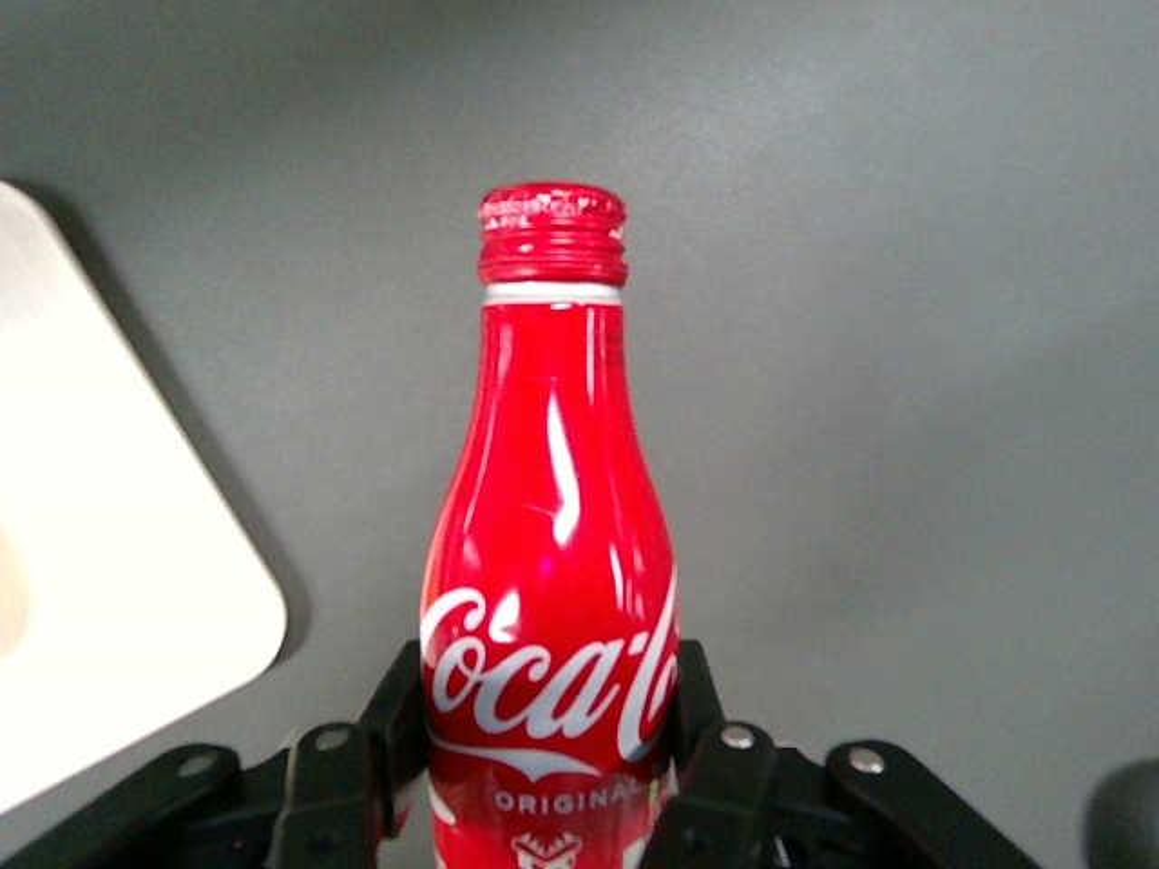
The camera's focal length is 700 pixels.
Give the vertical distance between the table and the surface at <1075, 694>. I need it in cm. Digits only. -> 0.0
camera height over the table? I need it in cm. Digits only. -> 34.3
